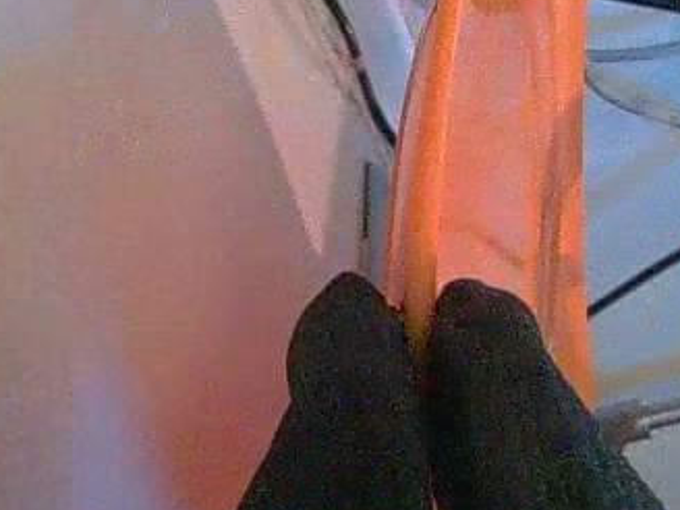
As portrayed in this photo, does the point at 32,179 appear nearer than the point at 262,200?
Yes

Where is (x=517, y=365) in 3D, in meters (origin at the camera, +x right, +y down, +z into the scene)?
(0.016, 0.010, 0.077)

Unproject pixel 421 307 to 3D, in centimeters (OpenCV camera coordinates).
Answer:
(0.9, 0.6, 9.2)

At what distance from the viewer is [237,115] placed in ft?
0.902

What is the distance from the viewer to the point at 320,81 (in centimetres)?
38.4

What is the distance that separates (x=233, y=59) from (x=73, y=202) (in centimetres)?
13.4

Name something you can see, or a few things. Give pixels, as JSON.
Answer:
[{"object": "orange plate", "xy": [504, 100]}]

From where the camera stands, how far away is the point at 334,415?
0.232 feet

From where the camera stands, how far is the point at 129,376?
0.166m

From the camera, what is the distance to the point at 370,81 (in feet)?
1.482

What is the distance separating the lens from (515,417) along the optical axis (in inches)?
2.80

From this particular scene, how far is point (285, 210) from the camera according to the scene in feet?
0.947

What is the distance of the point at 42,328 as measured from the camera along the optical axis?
14.6 centimetres

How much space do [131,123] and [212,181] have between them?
0.126 ft

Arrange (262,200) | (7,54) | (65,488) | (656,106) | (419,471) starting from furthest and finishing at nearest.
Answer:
(656,106) → (262,200) → (7,54) → (65,488) → (419,471)

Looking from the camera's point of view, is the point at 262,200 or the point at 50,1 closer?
the point at 50,1

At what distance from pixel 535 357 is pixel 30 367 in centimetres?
9.2

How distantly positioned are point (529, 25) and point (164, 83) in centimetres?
9.7
